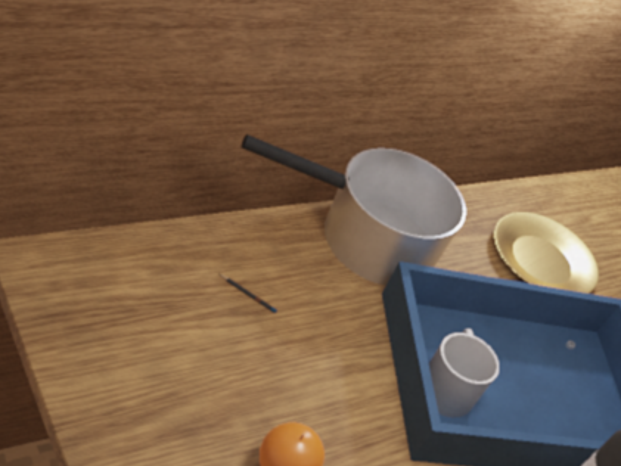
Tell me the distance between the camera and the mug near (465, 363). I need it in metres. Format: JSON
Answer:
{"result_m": 1.31}
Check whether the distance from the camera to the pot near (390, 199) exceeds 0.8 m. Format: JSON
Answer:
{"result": true}
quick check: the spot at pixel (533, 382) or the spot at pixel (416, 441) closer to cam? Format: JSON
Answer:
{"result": "spot at pixel (416, 441)"}
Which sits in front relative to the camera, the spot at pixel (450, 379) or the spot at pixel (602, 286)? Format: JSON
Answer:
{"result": "spot at pixel (450, 379)"}
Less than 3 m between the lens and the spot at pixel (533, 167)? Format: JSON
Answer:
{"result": true}
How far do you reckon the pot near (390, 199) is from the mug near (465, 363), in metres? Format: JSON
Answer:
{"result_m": 0.36}
